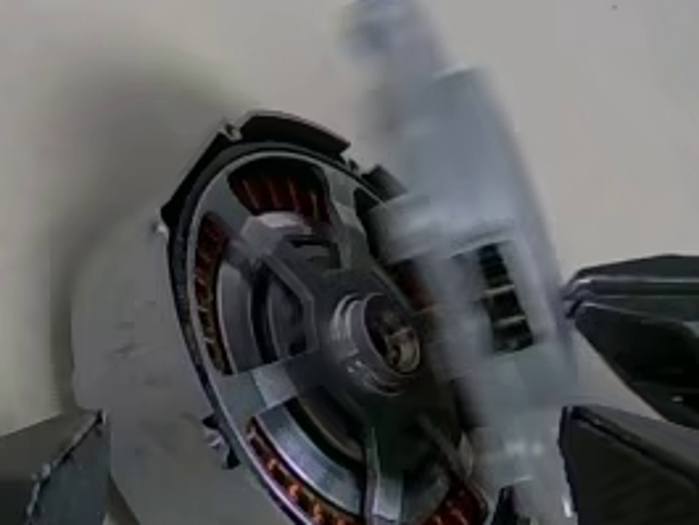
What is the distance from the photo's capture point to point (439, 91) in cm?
16.2

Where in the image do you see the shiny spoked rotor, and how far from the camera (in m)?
(307, 418), 0.150 m

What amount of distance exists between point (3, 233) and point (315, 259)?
50 millimetres

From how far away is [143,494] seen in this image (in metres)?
0.145

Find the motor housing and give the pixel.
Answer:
(159, 481)

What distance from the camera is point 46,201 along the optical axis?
171 mm

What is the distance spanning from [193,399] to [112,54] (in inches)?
3.56

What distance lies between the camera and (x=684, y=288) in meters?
0.185

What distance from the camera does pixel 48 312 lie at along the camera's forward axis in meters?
0.161

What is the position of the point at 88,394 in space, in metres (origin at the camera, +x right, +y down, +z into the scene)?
(-0.038, 0.019, 0.150)

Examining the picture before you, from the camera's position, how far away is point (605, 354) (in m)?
0.184

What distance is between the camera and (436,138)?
0.529 ft

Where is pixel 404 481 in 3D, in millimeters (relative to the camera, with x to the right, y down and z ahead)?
(8, 33, 158)

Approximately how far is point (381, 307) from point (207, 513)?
0.047 m

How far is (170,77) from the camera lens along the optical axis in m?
0.213
